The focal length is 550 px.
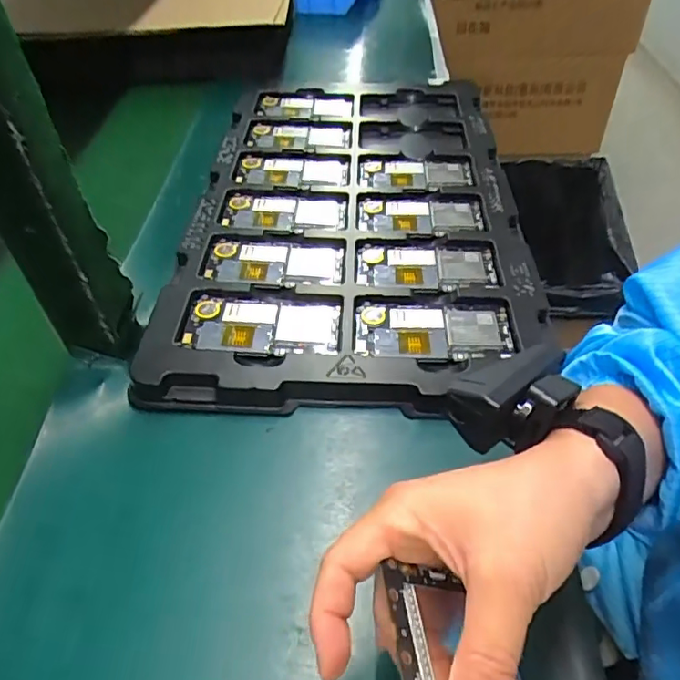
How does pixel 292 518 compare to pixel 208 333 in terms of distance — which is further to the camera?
pixel 208 333

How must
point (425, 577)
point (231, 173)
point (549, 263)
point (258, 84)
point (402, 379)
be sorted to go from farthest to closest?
point (549, 263), point (258, 84), point (231, 173), point (402, 379), point (425, 577)

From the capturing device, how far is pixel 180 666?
0.991 ft

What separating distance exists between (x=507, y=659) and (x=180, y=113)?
2.505 feet

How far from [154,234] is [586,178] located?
87.1cm

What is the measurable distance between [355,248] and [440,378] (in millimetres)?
188

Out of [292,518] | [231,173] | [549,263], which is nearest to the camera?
[292,518]

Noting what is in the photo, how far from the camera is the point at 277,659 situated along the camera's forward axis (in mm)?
300

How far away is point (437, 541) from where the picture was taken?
8.44 inches

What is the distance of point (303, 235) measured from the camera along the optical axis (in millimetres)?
551

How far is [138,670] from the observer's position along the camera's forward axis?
300mm

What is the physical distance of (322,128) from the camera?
71.1 cm

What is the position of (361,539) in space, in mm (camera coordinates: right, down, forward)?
(9, 79, 217)

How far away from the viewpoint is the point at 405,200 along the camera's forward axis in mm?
596

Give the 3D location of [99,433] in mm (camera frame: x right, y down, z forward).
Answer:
(-173, 67, 394)

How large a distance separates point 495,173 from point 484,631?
21.23 inches

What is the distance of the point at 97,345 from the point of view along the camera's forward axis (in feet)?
1.377

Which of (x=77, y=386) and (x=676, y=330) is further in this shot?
(x=77, y=386)

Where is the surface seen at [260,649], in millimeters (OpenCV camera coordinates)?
(-44, 172, 304)

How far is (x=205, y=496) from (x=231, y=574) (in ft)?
0.174

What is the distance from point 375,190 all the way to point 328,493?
0.366 meters

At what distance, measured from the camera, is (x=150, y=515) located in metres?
0.348

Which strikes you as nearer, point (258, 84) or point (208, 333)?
point (208, 333)
